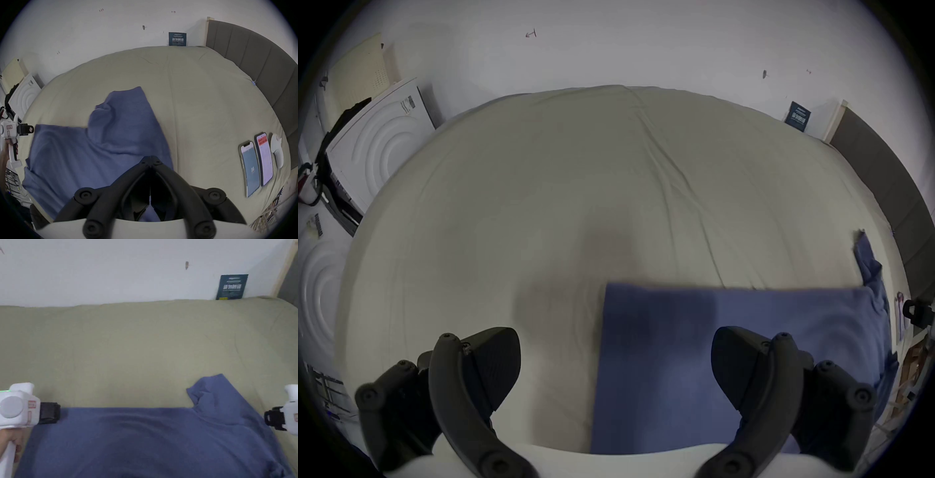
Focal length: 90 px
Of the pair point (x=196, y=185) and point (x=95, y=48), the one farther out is point (x=95, y=48).
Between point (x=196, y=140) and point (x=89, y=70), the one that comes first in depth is point (x=196, y=140).
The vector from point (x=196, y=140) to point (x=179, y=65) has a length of 33.4 centimetres.
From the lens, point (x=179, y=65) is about 35.8 centimetres away.
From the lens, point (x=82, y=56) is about 66.0 centimetres away.
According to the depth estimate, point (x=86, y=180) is 15.2 centimetres from the camera.
